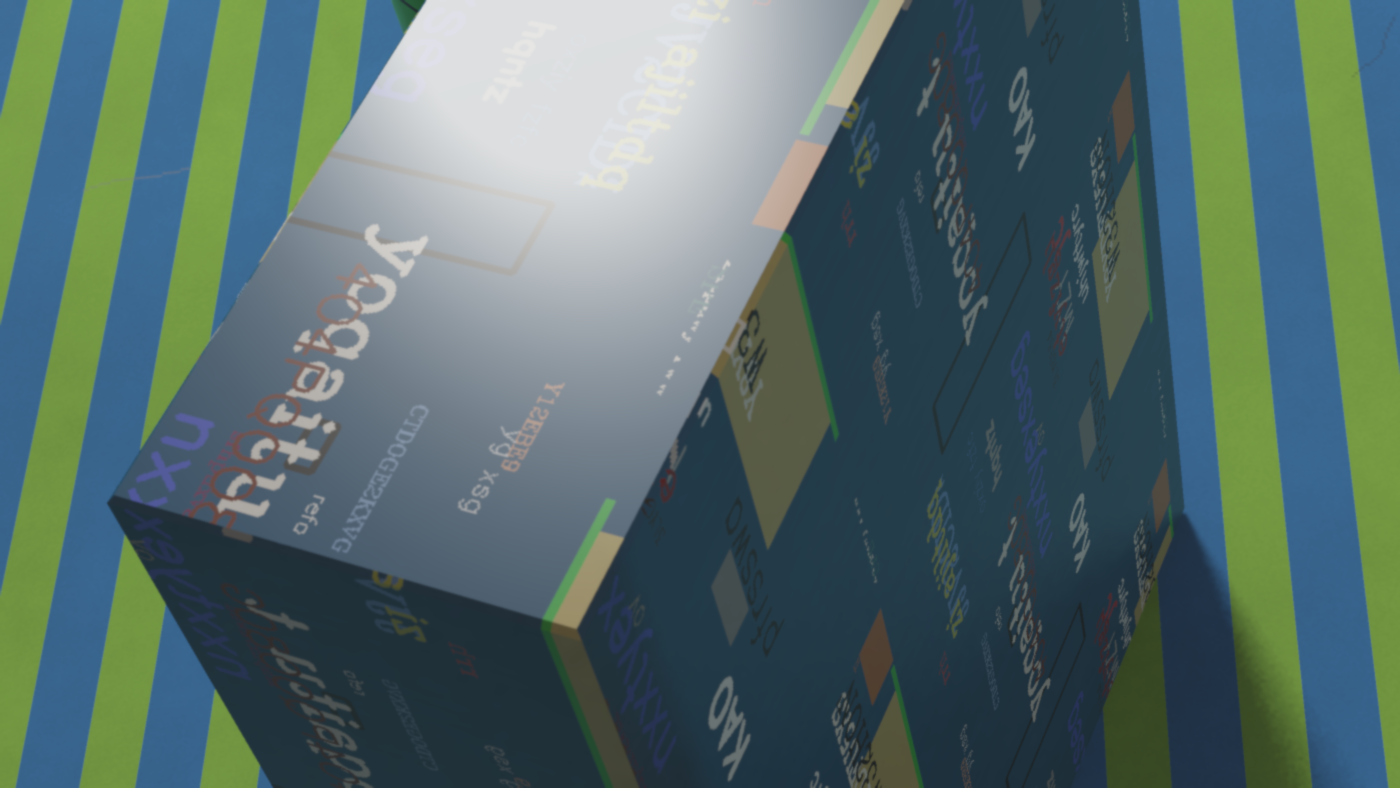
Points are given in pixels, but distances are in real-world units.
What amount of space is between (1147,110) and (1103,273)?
0.086 feet

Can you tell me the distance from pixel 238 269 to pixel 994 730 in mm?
229

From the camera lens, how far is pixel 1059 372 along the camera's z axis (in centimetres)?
45.1

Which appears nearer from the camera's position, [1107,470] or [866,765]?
[866,765]

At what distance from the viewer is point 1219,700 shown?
524mm

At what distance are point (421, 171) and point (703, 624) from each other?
0.063 meters

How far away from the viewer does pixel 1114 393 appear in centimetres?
48.4

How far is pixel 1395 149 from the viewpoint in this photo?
0.591 m

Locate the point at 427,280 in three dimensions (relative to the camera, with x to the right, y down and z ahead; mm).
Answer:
(-31, -13, 343)

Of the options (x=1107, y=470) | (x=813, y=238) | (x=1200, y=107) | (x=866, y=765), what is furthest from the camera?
(x=1200, y=107)

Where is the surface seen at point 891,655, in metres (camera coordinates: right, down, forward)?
(0.026, 0.036, 0.407)

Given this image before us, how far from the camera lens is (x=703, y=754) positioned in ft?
1.149

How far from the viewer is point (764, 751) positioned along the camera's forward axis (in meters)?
0.369

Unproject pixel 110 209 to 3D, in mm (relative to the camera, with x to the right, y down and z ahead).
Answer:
(-126, -40, 644)

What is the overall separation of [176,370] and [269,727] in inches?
10.11

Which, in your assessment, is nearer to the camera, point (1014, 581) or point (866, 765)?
point (866, 765)

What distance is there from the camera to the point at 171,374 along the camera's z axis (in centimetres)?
61.3

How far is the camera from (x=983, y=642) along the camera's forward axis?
1.467 feet

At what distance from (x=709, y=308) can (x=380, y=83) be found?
0.188 feet

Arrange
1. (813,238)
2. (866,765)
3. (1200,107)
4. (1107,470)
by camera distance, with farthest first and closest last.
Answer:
(1200,107) > (1107,470) > (866,765) > (813,238)

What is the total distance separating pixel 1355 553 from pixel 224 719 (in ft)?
0.687

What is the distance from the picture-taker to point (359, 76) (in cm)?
65.5

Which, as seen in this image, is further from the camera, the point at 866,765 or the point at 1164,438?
the point at 1164,438
